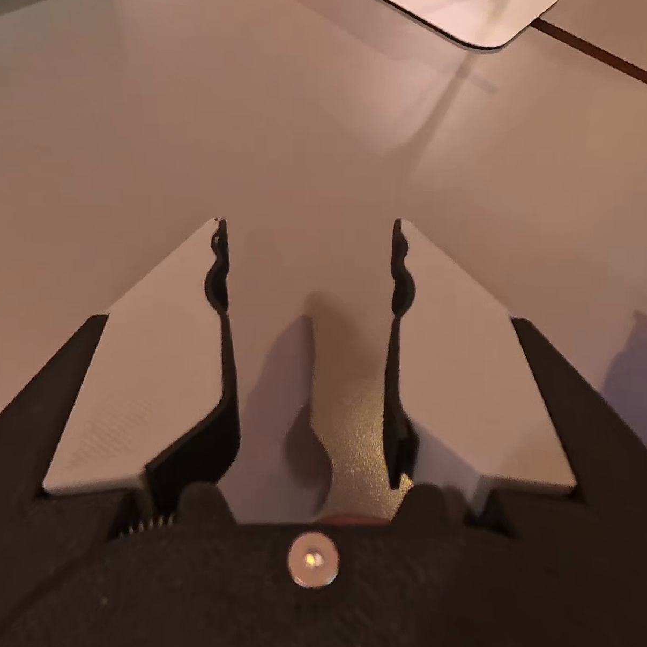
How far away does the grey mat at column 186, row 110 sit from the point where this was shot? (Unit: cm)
24.3 cm
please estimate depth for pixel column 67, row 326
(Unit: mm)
182 mm
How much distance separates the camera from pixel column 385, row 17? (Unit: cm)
31.6 cm
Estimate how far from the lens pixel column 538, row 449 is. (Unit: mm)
70 mm
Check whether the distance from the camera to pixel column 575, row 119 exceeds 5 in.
yes
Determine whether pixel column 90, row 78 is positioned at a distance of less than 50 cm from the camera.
yes
